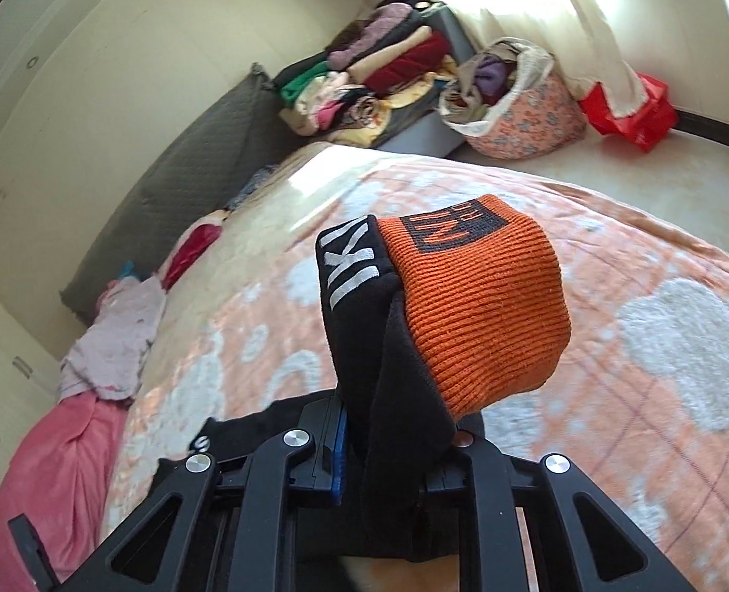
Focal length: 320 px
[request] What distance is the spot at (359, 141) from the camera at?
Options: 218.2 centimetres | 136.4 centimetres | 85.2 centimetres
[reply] 136.4 centimetres
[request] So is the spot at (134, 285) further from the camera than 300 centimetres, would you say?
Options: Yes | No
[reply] No
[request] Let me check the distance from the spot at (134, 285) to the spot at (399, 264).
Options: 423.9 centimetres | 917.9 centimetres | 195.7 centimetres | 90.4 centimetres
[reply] 195.7 centimetres
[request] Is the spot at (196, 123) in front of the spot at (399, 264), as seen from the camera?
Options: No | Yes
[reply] No
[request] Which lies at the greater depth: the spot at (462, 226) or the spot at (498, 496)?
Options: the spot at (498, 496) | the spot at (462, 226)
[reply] the spot at (462, 226)
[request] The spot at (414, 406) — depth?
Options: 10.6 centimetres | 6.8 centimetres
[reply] 6.8 centimetres
